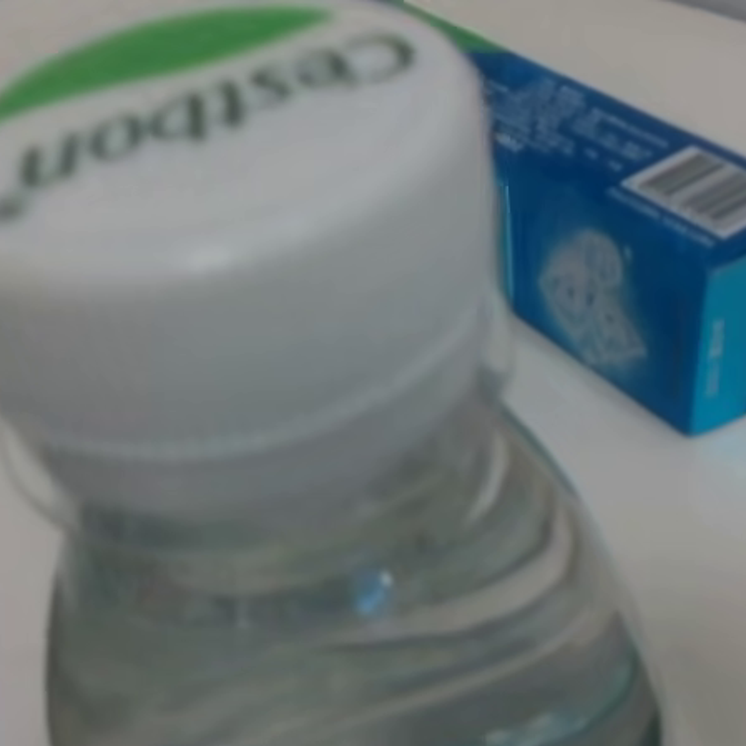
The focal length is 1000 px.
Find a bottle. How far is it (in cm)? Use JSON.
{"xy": [446, 638], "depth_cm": 22.6}
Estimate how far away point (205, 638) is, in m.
0.235
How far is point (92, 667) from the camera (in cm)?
23.4
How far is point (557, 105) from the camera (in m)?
0.289
